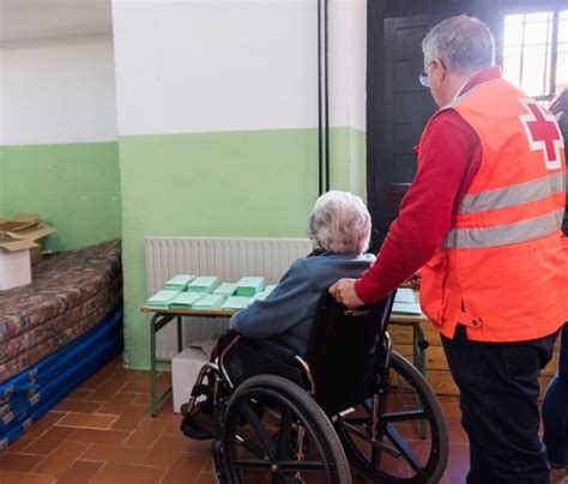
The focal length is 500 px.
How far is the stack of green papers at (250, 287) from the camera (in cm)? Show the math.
Edges: (235, 286), (265, 286)
Real size ≈ 15.1 cm
Apparent size = 265 − 235 = 30 px
Distance from the camera = focal length × real size / apparent size = 500 × 15.1 / 30 = 251.7 cm
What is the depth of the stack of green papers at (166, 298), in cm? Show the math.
Edges: (146, 305), (181, 291)
Real size ≈ 17.8 cm
Apparent size = √((181 − 146)² + (305 − 291)²) = 38 px
Distance from the camera = focal length × real size / apparent size = 500 × 17.8 / 38 = 234.2 cm
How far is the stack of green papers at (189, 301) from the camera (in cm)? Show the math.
Edges: (169, 306), (205, 294)
Real size ≈ 18.3 cm
Apparent size = √((205 − 169)² + (306 − 294)²) = 38 px
Distance from the camera = focal length × real size / apparent size = 500 × 18.3 / 38 = 240.8 cm
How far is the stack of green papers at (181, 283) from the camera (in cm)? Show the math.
Edges: (162, 288), (196, 276)
Real size ≈ 18.5 cm
Apparent size = √((196 − 162)² + (288 − 276)²) = 36 px
Distance from the camera = focal length × real size / apparent size = 500 × 18.5 / 36 = 256.9 cm
